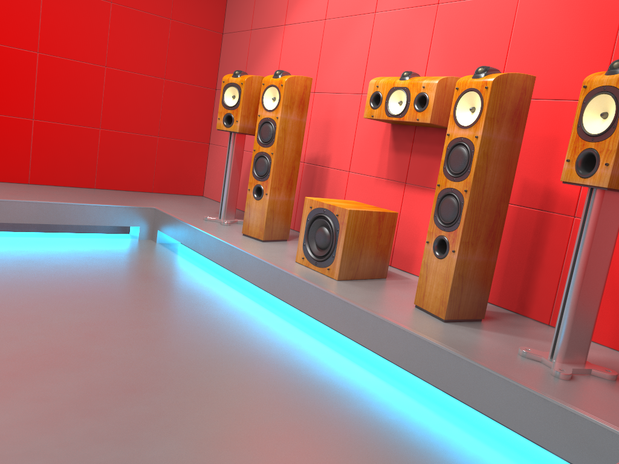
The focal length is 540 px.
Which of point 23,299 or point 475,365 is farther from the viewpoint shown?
point 23,299

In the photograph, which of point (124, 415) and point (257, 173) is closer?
point (124, 415)

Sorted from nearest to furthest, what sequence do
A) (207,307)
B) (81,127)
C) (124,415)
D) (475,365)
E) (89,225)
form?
1. (124,415)
2. (475,365)
3. (207,307)
4. (89,225)
5. (81,127)

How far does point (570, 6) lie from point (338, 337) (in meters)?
1.83

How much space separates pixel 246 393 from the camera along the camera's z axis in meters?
1.88

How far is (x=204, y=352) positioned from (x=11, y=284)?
1143 mm

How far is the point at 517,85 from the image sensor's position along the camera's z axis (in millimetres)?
2124

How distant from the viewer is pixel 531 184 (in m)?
2.50

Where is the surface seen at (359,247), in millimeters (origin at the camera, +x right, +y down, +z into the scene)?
(253, 77, 2684)

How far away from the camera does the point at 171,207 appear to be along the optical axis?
414 cm

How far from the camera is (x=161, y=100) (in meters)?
4.68

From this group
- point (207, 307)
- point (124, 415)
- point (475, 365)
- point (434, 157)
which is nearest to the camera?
point (124, 415)

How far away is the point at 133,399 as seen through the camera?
1722 millimetres

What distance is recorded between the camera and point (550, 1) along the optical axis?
8.04ft

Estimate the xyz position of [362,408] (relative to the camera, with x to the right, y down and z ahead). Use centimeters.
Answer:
(19, 63, 190)

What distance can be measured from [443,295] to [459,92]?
85 cm

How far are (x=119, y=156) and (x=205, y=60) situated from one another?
1163 millimetres

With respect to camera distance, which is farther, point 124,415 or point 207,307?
point 207,307

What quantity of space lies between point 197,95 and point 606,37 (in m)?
3.48

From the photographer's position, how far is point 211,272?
3.41 metres

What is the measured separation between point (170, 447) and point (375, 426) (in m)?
0.68

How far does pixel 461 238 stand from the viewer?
2161mm

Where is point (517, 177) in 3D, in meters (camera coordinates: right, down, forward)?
(0.99, -0.26, 2.56)
